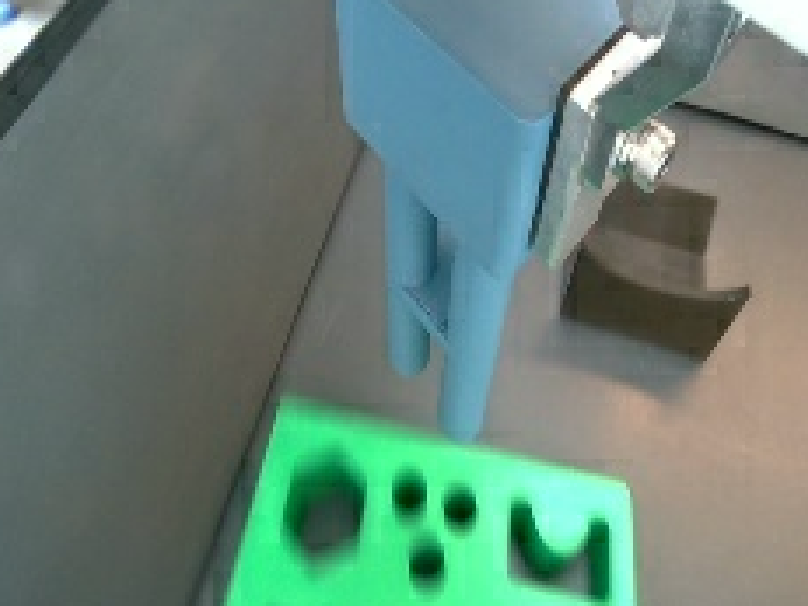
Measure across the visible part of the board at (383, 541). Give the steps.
Actual size: about 23.3 cm
Endpoints: (243, 541), (631, 541)
Size in the image = 631 - 243 = 388 px
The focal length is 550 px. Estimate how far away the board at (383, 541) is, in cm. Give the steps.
Depth = focal length * actual size / size in the image = 550 * 23.3 / 388 = 33.0 cm
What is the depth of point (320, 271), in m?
0.47
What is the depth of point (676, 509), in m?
0.39
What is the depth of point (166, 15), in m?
0.40
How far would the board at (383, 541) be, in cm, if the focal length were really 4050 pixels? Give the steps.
Depth = focal length * actual size / size in the image = 4050 * 23.3 / 388 = 243.2 cm
